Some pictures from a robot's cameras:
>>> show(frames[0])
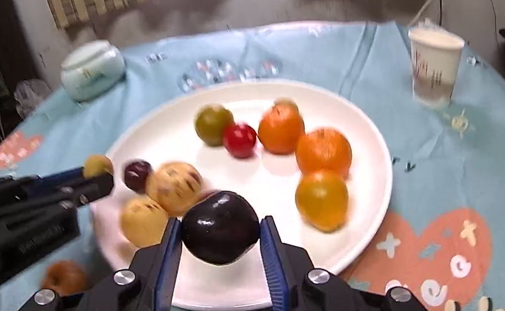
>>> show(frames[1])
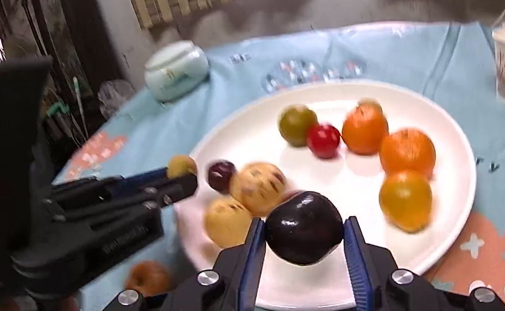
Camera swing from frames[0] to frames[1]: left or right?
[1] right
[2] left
2
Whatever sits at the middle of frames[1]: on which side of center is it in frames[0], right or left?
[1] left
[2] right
1
